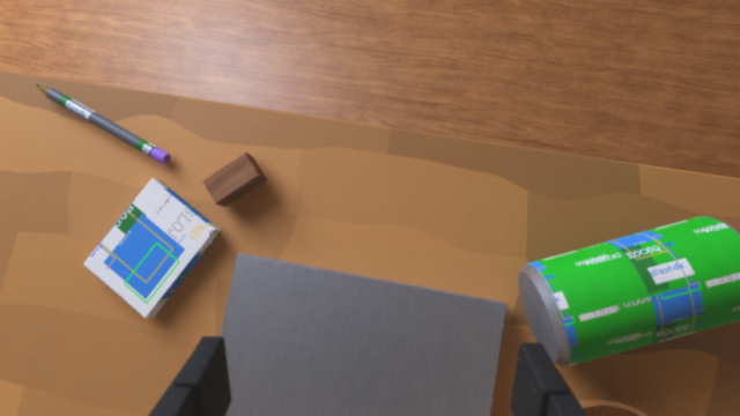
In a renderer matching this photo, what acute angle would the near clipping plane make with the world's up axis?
82°.

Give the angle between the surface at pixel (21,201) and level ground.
0°.

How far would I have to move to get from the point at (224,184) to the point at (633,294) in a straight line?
27.2 cm.

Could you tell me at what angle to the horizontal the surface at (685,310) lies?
21°.

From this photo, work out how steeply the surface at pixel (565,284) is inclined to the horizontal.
33°.

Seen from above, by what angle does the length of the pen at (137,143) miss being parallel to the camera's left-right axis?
29°.

